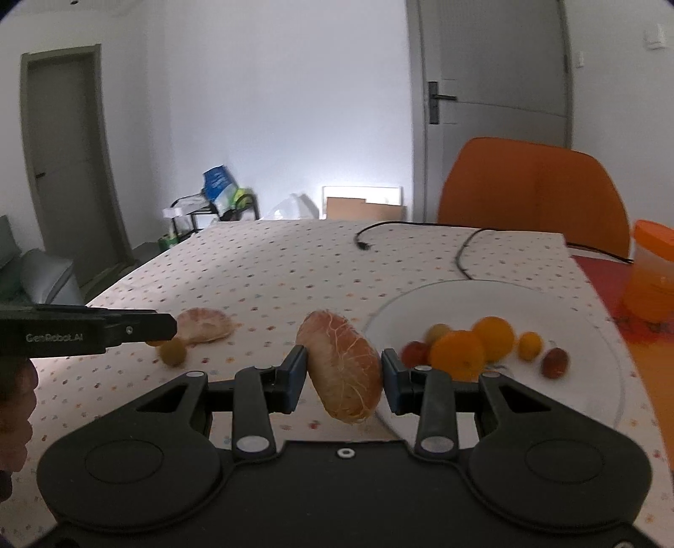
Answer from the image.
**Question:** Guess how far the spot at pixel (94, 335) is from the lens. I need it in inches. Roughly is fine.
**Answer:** 5 inches

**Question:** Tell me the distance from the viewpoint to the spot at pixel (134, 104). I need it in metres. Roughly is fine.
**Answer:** 1.83 metres

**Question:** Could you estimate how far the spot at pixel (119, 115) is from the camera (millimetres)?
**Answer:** 1826 millimetres

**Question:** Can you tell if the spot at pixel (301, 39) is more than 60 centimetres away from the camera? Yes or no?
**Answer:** yes

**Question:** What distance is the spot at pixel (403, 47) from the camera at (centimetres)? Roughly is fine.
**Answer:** 131 centimetres

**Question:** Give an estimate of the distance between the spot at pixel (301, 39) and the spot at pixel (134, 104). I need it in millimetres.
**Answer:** 1520 millimetres

